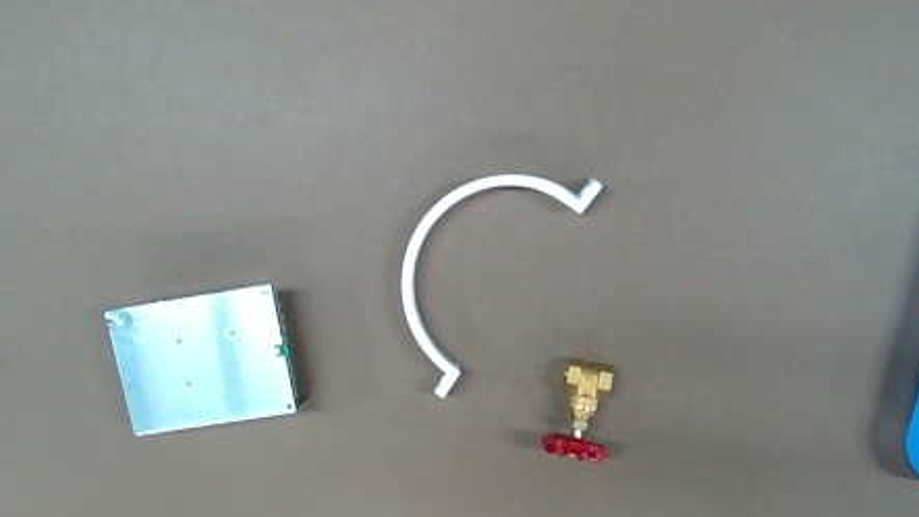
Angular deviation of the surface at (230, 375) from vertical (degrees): 90
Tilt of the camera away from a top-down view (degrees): 5
